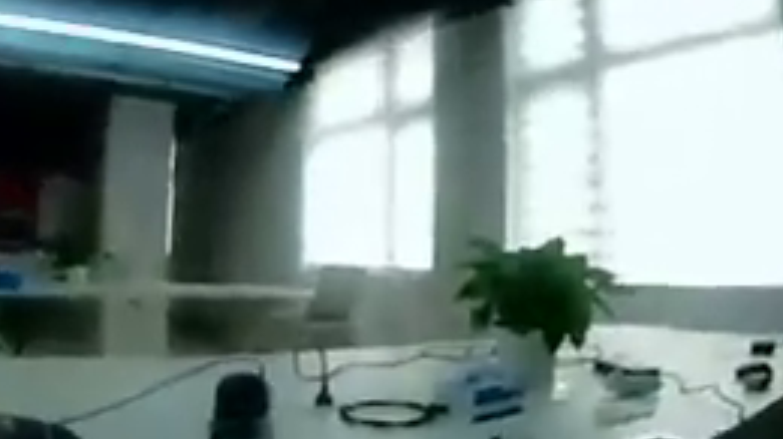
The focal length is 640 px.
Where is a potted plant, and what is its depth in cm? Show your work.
Pixel: (534, 293)
Edge pixels: (494, 337), (565, 243)
Apparent size = sqrt((565 - 494)**2 + (337 - 243)**2) = 118 px
Actual size ~ 26.4 cm
Distance from the camera = focal length * actual size / apparent size = 640 * 26.4 / 118 = 143.2 cm
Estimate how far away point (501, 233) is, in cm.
380.4
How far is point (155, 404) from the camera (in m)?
1.038
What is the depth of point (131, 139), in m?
5.795
